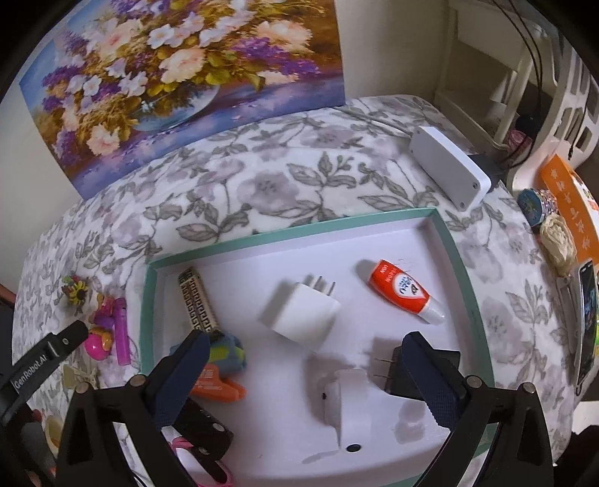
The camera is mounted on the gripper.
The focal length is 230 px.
Seen from the camera, which is farther off, the point at (343, 216) or the point at (153, 142)?
The more distant is the point at (153, 142).
How far are the point at (153, 142) and the point at (436, 398) from each other, in cm?
Estimated: 47.0 centimeters.
How far into the scene is the point at (436, 398), counting from the camera, in cm?
I'd say 6.6 centimeters.
Please compare the point at (224, 233) and the point at (441, 416) and say which is nearer to the camera.
Should be the point at (441, 416).
Judging from the image, how far is the point at (441, 416) from the point at (224, 233), in cm?
About 23.6 centimeters.
Please tell me the depth of the point at (259, 203) as seen from the camera. Give it in cm.
24.4 centimeters, roughly.
Camera-to-point at (226, 81) range, in cm?
Close to 25.2 centimeters.
